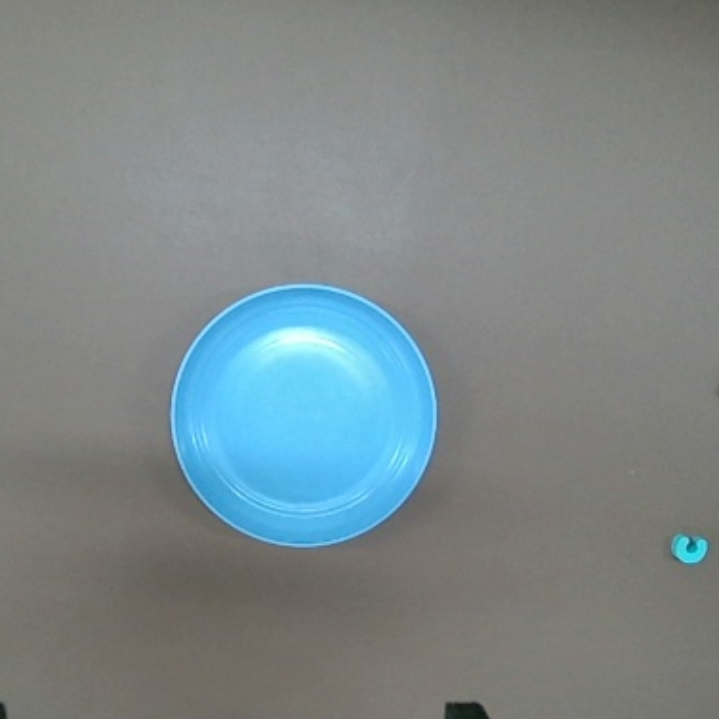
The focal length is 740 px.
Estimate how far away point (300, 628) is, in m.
0.603
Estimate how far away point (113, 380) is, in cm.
57.0
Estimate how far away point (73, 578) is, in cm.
59.6
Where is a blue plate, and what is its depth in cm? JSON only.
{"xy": [304, 407], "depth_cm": 56.7}
